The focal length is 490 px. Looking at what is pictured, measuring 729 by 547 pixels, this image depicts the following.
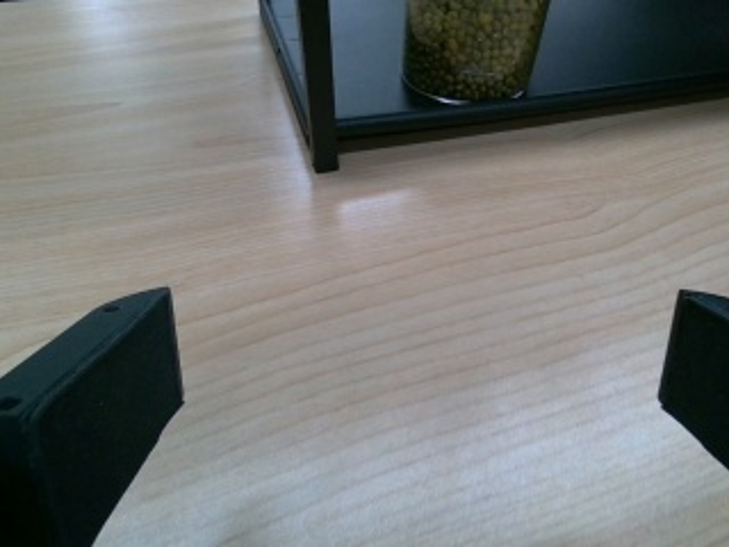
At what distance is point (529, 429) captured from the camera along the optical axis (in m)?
0.128

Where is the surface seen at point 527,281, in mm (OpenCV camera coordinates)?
(54, 3, 163)

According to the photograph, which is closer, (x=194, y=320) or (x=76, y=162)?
(x=194, y=320)

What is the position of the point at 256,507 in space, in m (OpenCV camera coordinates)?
(-0.025, 0.055, 0.116)

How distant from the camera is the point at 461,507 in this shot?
0.377ft

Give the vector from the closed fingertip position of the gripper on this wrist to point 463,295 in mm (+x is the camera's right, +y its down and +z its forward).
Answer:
(20, 1, 47)

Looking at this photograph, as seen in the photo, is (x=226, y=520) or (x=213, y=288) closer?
(x=226, y=520)

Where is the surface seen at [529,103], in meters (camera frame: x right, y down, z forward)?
(0.075, -0.077, 0.221)

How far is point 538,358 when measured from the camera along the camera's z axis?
0.469 ft

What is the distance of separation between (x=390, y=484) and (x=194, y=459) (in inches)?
1.94

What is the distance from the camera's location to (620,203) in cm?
19.1

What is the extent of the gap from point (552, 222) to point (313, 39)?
10.8 cm

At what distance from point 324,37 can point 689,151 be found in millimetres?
168

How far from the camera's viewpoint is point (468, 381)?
0.453ft

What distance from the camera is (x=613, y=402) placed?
0.133 m

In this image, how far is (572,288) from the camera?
161 millimetres

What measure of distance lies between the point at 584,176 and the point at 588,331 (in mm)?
84

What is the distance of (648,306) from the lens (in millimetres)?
156

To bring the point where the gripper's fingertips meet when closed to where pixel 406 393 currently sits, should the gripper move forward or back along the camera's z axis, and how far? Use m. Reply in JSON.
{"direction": "forward", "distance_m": 0.023}

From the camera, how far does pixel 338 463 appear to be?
122 mm

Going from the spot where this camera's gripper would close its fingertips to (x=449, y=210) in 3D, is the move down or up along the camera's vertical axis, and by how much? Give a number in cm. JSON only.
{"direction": "up", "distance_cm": 3.0}

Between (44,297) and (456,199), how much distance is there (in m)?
0.149

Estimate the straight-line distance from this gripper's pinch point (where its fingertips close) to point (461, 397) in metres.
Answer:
0.038

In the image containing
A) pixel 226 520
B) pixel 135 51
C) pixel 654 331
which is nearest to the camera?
pixel 226 520

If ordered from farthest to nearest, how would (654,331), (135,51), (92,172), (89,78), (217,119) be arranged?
(135,51) → (89,78) → (217,119) → (92,172) → (654,331)

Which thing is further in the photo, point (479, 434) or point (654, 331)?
point (654, 331)

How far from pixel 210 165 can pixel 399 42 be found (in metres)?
0.130
